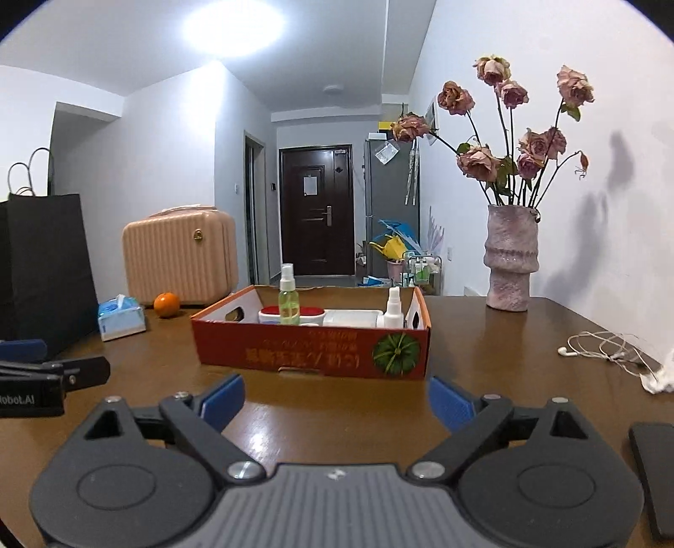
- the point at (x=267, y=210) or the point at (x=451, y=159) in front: The point at (x=451, y=159)
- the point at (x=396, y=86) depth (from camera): 2.93 metres
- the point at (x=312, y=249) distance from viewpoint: 4.91 metres
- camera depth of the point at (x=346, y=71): 2.87 metres
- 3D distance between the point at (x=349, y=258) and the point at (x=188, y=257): 4.32 metres
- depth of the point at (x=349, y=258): 4.92 metres
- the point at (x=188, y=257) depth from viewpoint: 0.67 metres
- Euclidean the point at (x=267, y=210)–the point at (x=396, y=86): 2.48 metres
